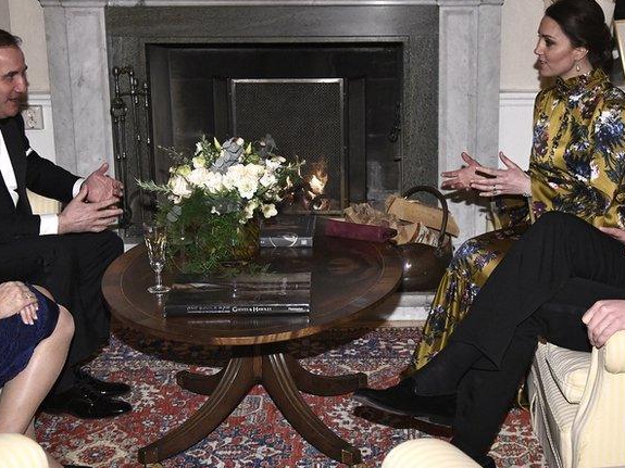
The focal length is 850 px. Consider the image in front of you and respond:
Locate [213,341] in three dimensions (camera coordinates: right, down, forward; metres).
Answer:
(-0.24, 0.27, 2.11)

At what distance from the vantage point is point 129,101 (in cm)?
418

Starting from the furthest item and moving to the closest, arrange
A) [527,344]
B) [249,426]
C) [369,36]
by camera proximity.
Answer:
1. [369,36]
2. [249,426]
3. [527,344]

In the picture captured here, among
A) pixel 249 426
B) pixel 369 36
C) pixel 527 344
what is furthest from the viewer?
pixel 369 36

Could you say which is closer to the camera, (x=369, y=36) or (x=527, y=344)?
(x=527, y=344)

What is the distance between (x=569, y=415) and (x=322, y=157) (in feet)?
8.27

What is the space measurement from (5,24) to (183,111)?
1004mm

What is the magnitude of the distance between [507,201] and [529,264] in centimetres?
91

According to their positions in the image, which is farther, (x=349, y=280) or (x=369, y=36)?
(x=369, y=36)

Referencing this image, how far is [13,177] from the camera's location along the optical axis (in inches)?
120

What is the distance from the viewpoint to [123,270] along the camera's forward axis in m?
2.64

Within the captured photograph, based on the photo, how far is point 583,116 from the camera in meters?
2.76

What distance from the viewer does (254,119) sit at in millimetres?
4419

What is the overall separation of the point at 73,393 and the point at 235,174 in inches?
42.3

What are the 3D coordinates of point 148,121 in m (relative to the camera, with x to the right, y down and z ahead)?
(-0.82, -0.56, 4.23)

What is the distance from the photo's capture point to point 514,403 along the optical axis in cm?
293

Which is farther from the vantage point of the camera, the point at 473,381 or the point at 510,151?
the point at 510,151

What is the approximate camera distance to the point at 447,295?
2.87 metres

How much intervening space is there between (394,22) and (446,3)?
0.85 ft

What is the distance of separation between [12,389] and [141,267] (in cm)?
56

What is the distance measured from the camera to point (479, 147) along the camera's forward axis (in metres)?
4.03

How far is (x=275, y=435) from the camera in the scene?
2726 millimetres

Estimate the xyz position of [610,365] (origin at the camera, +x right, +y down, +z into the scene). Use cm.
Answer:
(68, 30, 194)
